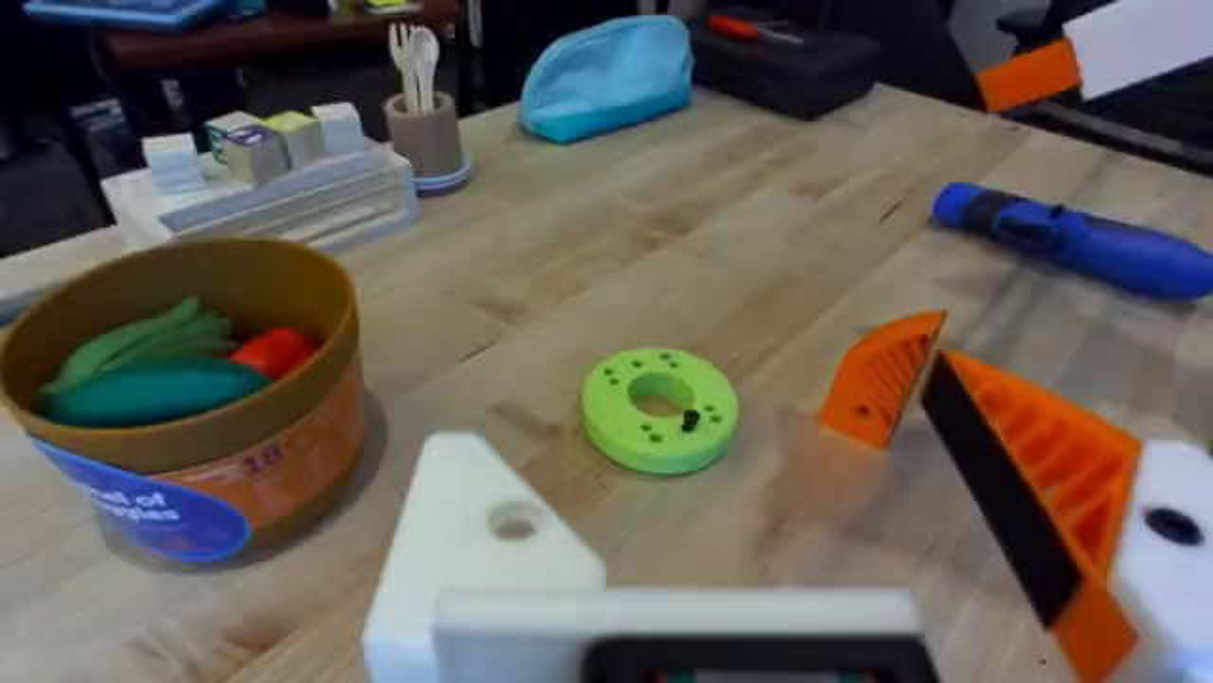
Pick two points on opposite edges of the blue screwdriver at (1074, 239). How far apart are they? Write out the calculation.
Physical size ≈ 4.5 cm
Opposite edges: (1067, 268), (1081, 211)
Apparent size = √((1081 - 1067)² + (268 - 211)²) = 59 px
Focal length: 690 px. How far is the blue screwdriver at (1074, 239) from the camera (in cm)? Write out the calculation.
Distance = focal length × physical size / apparent size = 690 × 4.5 / 59 = 52.6 cm
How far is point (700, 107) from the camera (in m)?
0.803
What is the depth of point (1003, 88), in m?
0.324
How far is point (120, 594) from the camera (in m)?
0.301
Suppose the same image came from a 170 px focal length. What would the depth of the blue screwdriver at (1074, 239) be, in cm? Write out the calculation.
Distance = focal length × physical size / apparent size = 170 × 4.5 / 59 = 13.0 cm
